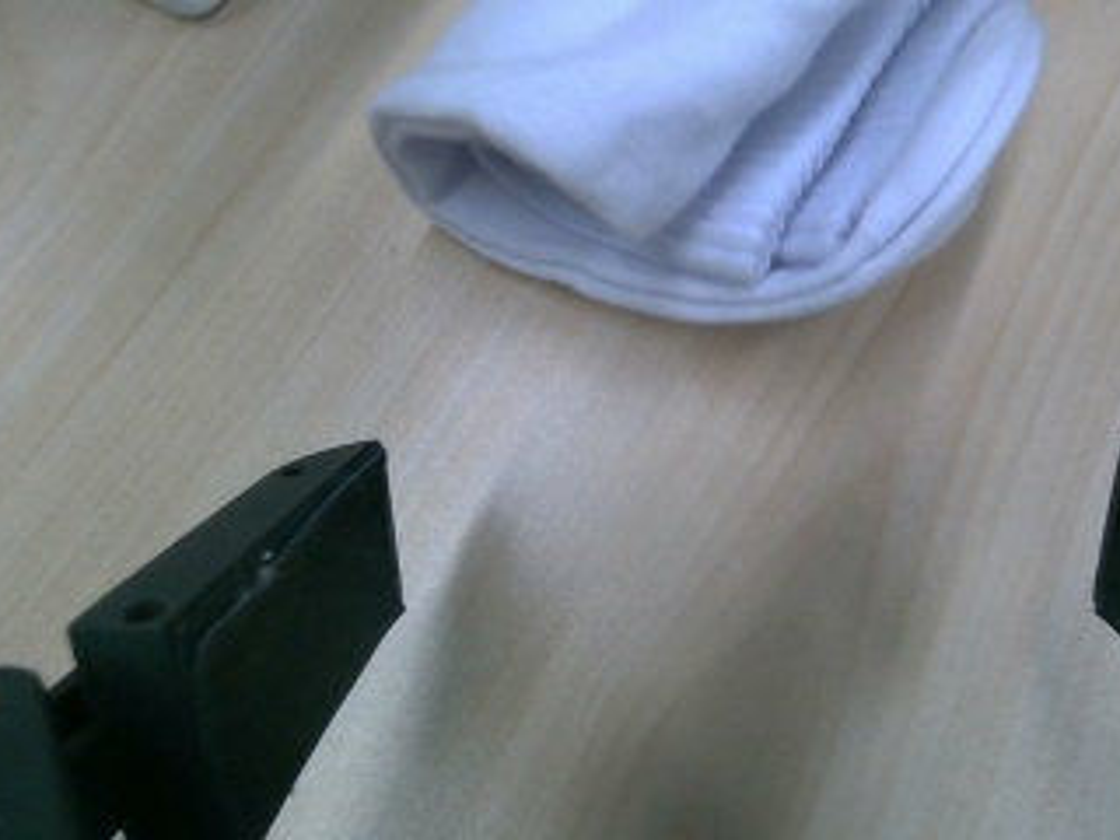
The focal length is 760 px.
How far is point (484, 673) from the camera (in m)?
0.12
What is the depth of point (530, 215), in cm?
11.9
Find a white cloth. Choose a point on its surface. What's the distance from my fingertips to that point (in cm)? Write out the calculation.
Where the fingertips would meet: pixel (737, 471), depth: about 11.4 cm
White cloth: pixel (705, 159), depth: about 9.5 cm
Forward = object depth - fingertip depth = 9.5 - 11.4 = -1.9 cm
Right of the fingertips: about -0.5 cm
Down from the fingertips: about -4.0 cm
Distance = sqrt(forward^2 + right^2 + down^2) = sqrt((-1.9)^2 + (-0.5)^2 + (-4.0)^2) = 4.5 cm
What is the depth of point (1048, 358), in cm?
13.0
